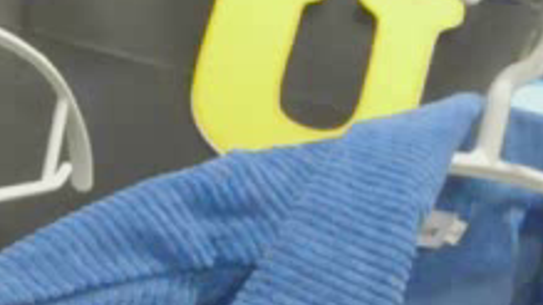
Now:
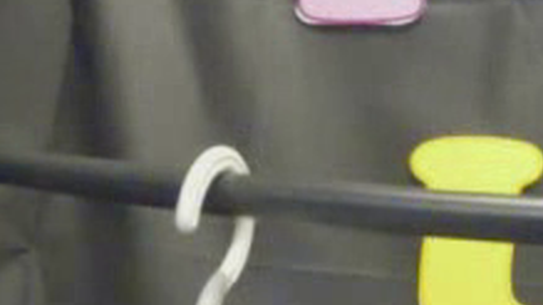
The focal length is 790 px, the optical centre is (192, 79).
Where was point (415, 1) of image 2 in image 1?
out of view
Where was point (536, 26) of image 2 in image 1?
out of view
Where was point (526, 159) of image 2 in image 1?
out of view
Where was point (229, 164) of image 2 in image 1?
out of view
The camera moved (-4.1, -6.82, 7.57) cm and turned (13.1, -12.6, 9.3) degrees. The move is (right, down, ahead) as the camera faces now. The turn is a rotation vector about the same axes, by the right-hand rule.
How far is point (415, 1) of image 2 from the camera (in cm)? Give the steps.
Match in image 1: out of view, so can't triangulate
Depth by eye ~ 100.8 cm
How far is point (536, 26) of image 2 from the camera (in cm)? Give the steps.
Match in image 1: out of view, so can't triangulate
Depth by eye ~ 93.8 cm
